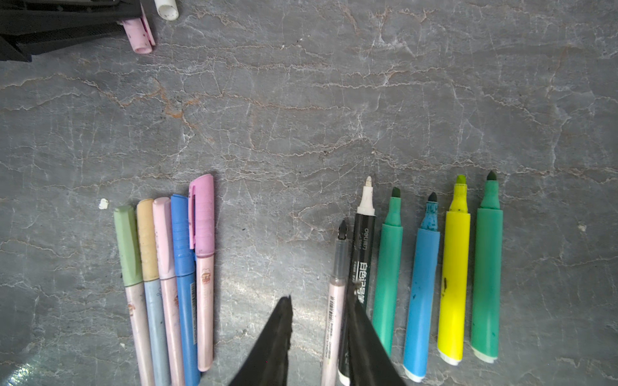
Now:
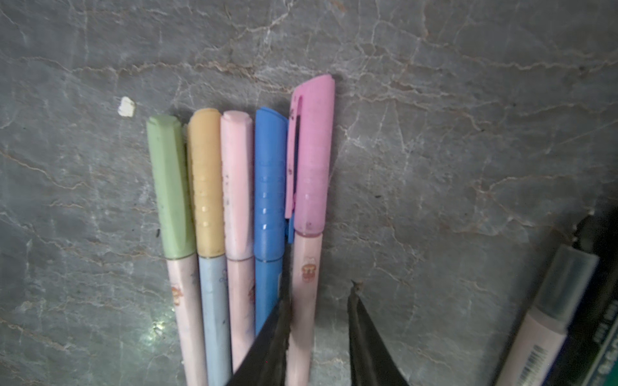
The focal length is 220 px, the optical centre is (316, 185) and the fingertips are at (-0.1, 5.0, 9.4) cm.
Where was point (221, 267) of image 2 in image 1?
[157, 286]
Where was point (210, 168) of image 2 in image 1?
[148, 229]
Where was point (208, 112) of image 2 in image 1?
[146, 200]
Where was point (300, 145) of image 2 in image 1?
[195, 209]
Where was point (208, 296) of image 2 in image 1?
[150, 305]
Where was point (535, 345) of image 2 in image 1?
[331, 296]
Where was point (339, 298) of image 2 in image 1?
[231, 295]
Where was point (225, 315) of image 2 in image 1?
[161, 317]
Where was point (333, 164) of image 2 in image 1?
[217, 216]
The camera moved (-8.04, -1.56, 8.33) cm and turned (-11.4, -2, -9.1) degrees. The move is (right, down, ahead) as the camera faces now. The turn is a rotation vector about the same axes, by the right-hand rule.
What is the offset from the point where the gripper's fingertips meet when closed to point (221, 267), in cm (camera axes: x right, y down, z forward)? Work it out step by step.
Match in image 1: (157, 286)
Lens distortion: small
Corrected for the turn = (157, 286) rotated by (11.4, 2, 9.1) degrees = (167, 212)
Parallax in y = 212 - 267 = -55 px
Pixels from centre = 212 - 185 = 27 px
Depth = (focal length · move down - pixels from centre · move ahead) / parallax = (220 · (-1.56) - 27 · 8.33) / (-55) = (-343.2 - 224.91) / (-55) = -568.11 / (-55) = 10.3 cm
Right of the camera ≈ -4.5 cm
Down from the camera ≈ 3.6 cm
From the fingertips = (right, down, depth) - fingertips = (-4.5, 3.6, 10.3) - (-0.1, 5.0, 9.4) = (-4.4, -1.4, 0.9) cm
Between the fingers? maybe
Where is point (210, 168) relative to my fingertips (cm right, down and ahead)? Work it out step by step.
Match in image 1: (148, 229)
Lens distortion: small
Corrected for the turn = (148, 229) rotated by (11.4, 2, 9.1) degrees = (160, 159)
Parallax in x = 160 - 210 = -50 px
Pixels from centre = 160 - 316 = -156 px
Depth = (focal length · move right - pixels from centre · move ahead) / parallax = (220 · (-8.04) - (-156) · 8.33) / (-50) = (-1768.8 - (-1299.48)) / (-50) = -469.32 / (-50) = 9.4 cm
Right of the camera = (x - centre x) · depth / focal length = (210 - 316) · 9.4 / 220 = -4.5 cm
Down from the camera = (y - centre y) · depth / focal length = (168 - 185) · 9.4 / 220 = -0.7 cm
From the fingertips = (right, down, depth) - fingertips = (-4.5, -0.7, 9.4) - (-0.1, 5.0, 9.4) = (-4.4, -5.7, 0.0) cm
Between the fingers? no
